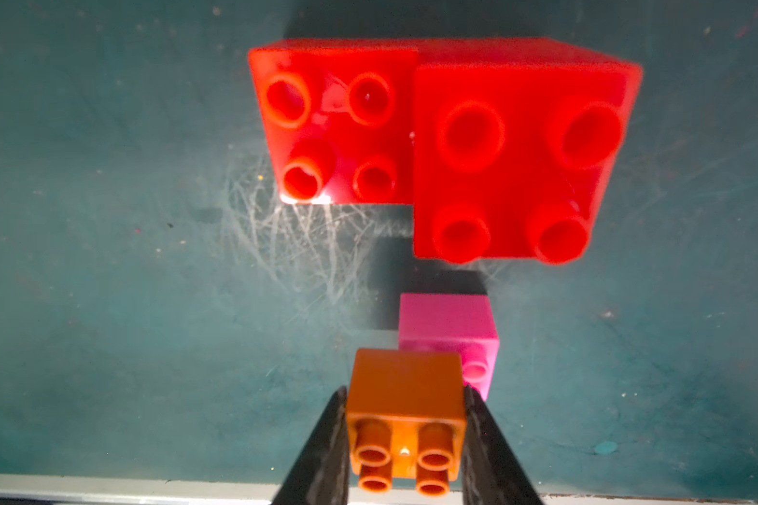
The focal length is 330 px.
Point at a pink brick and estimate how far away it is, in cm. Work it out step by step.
Pixel: (442, 322)
Endpoints: (398, 345), (498, 347)
Span in pixels = sqrt((498 - 398)^2 + (347 - 345)^2) = 100 px
True span: about 3.1 cm
Distance = focal length * true span / span in pixels = 330 * 3.1 / 100 = 10.2 cm
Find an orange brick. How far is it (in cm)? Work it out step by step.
Pixel: (407, 386)
Endpoints: (347, 420), (465, 425)
Span in pixels = sqrt((465 - 347)^2 + (425 - 420)^2) = 118 px
True span: about 2.9 cm
Distance = focal length * true span / span in pixels = 330 * 2.9 / 118 = 8.1 cm
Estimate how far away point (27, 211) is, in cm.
10.5
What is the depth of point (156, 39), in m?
0.078
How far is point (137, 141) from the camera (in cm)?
9.2
